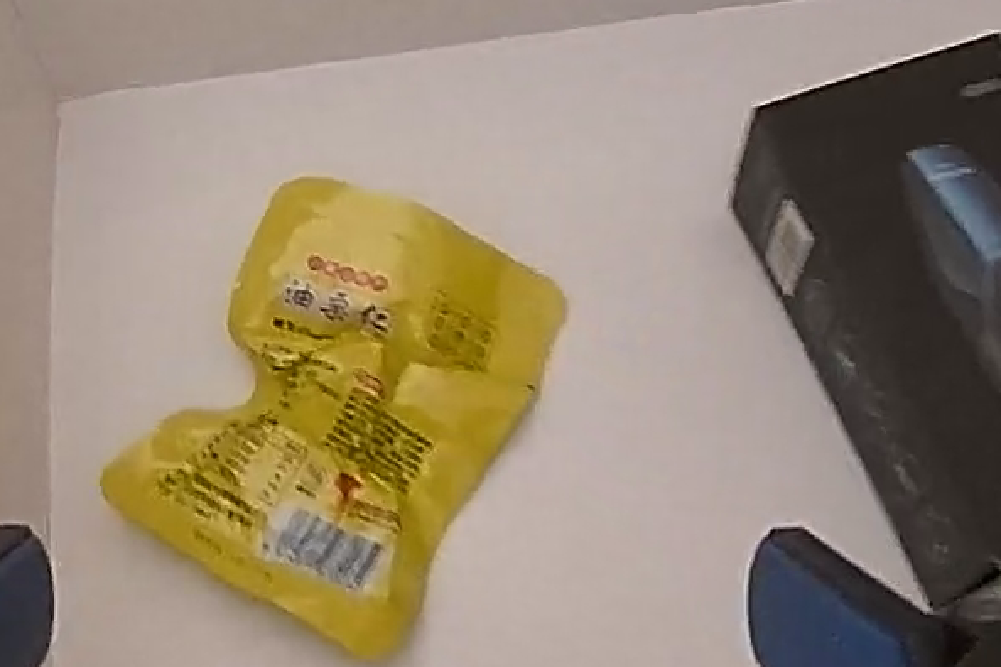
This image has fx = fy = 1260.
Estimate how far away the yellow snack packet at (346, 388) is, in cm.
31.3
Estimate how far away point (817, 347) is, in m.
0.30
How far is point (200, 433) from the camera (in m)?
0.30
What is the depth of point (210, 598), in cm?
29.1
